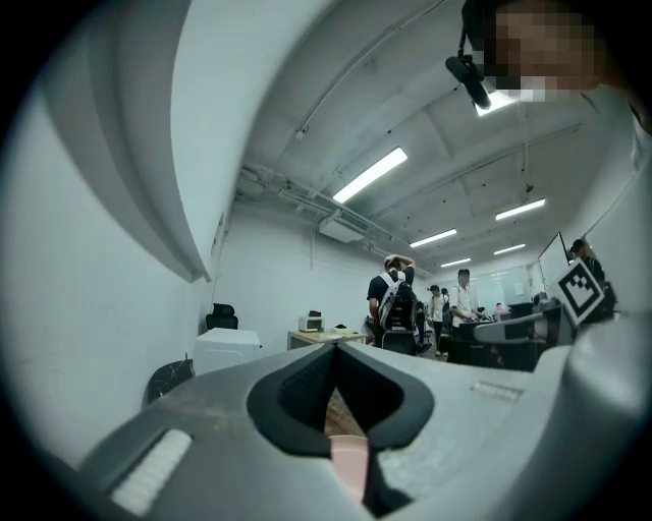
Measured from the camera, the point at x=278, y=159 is 1.806 metres away.
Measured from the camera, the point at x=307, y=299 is 2.919 metres away.
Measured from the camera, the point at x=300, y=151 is 1.824 metres away.
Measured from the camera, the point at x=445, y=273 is 5.432 metres away.
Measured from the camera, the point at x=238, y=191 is 2.281 metres away.
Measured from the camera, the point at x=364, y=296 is 3.913 metres away.
